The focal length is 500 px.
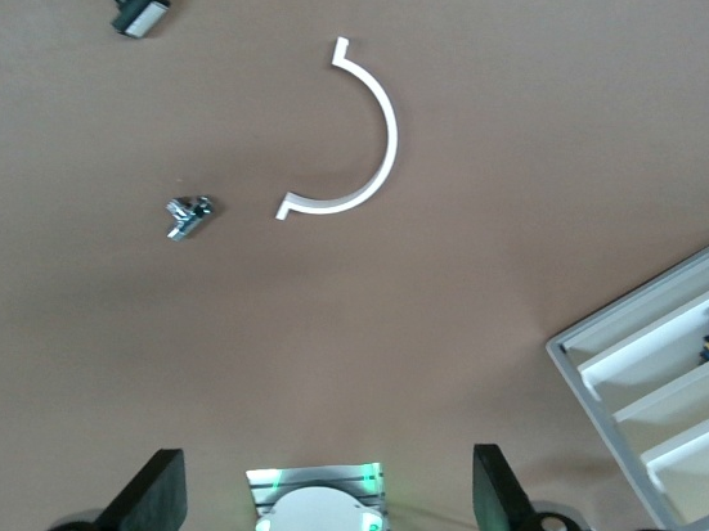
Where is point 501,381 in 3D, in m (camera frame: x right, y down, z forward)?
(0.191, 0.151, 0.644)

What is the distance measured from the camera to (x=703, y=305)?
0.491m

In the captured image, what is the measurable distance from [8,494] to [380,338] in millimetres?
620

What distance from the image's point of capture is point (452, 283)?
59.1cm

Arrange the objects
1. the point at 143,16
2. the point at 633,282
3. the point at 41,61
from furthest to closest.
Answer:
the point at 633,282
the point at 41,61
the point at 143,16

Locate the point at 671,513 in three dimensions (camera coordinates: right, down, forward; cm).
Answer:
(26.6, 20.9, 40.8)

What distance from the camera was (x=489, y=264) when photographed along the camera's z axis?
57.9cm

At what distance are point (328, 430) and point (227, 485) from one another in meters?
0.186

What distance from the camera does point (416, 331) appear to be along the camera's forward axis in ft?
2.028

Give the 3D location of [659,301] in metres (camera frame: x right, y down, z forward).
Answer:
(0.350, 0.041, 0.563)

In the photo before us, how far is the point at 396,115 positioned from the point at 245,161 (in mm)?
169

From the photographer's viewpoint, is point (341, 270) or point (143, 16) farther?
point (341, 270)

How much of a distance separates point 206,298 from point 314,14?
1.119 feet

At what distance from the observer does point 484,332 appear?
0.616 metres

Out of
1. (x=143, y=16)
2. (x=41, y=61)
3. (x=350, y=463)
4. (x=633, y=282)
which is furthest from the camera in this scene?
(x=350, y=463)

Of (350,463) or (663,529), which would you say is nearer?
(663,529)

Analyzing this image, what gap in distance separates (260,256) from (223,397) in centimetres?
21.5

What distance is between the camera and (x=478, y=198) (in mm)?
549

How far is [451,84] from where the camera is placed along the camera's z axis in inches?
19.82

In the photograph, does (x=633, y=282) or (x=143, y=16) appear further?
(x=633, y=282)

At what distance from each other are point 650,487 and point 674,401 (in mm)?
84

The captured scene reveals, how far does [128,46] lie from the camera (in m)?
0.500

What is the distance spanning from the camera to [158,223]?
57.2cm
